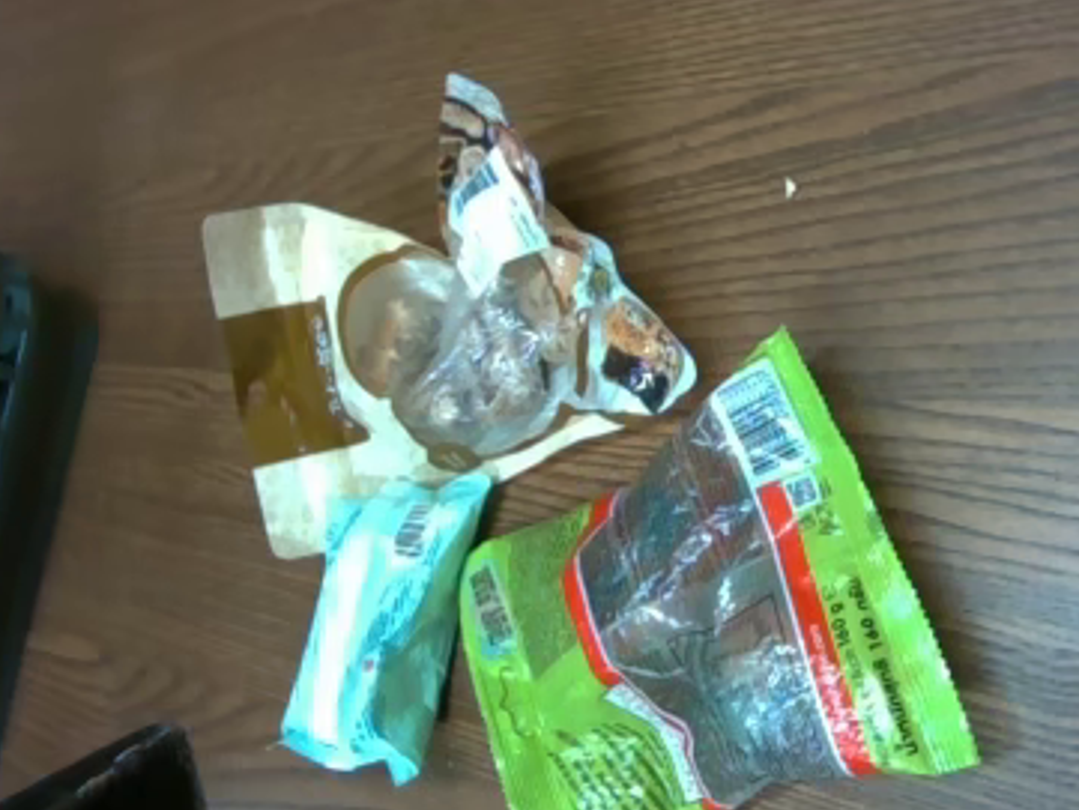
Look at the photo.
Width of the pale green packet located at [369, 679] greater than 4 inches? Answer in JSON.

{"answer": false}

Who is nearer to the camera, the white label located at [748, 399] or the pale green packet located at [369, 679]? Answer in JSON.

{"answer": "white label"}

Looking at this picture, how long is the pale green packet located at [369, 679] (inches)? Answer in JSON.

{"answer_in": 4.7}

